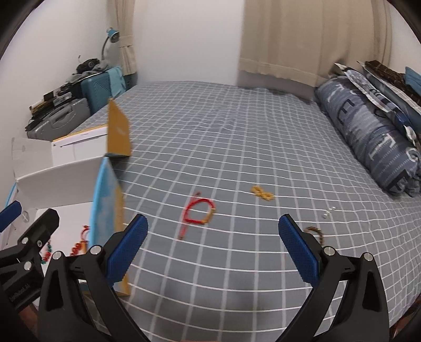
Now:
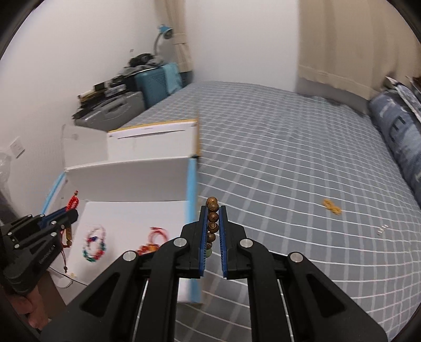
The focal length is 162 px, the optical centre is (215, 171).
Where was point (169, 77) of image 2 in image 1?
[113, 81]
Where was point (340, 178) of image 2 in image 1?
[275, 163]
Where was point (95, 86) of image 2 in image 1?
[44, 96]
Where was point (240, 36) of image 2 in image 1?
[183, 35]
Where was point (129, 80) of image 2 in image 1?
[76, 87]
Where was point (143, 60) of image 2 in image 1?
[89, 65]
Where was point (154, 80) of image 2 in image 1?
[98, 86]
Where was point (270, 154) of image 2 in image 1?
[199, 147]
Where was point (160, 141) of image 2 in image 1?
[95, 145]
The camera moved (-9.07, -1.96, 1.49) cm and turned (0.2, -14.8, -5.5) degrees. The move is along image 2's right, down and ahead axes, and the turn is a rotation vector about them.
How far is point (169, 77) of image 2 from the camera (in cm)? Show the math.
Same point in image 1: (113, 81)
Lens distortion: too large to triangulate
Estimated depth ≈ 101.1 cm
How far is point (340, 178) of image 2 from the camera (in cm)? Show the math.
Same point in image 1: (275, 163)
Lens distortion: too large to triangulate
Estimated depth ≈ 39.8 cm
